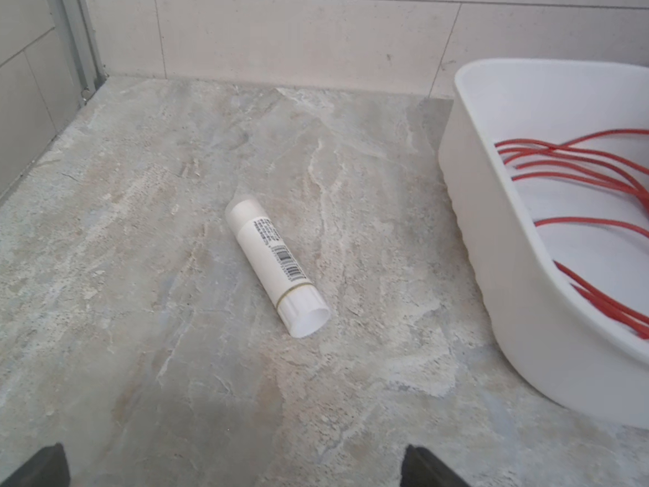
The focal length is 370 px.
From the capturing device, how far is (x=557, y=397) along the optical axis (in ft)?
0.667

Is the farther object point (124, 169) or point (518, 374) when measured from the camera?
point (124, 169)

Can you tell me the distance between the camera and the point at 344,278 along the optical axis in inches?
9.60

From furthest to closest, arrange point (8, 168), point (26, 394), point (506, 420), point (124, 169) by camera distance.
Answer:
point (8, 168) > point (124, 169) > point (506, 420) > point (26, 394)

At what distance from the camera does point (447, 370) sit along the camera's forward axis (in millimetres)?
215

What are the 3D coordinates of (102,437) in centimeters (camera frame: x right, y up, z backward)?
(-10.6, -8.8, -15.5)

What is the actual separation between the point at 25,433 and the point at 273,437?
0.121 meters

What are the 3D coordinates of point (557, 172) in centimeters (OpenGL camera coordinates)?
(16.6, 4.9, -33.3)

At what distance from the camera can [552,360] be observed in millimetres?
192

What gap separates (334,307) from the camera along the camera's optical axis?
0.229 metres

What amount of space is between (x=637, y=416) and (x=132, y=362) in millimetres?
230

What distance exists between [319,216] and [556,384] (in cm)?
15.4

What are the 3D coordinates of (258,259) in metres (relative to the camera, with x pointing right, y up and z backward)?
(-0.041, -0.010, -0.217)

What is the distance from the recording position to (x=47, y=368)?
169 millimetres

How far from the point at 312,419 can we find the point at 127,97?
1.142 ft

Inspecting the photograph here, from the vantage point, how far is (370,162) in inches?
13.03

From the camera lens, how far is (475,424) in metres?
0.199

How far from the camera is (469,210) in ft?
0.856

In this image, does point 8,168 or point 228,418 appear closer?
point 228,418

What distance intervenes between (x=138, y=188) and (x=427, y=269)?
21.9 cm

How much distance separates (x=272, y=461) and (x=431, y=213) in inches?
7.75

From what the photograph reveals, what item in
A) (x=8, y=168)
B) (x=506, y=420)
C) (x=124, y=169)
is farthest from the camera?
(x=8, y=168)

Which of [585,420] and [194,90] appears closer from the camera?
[585,420]
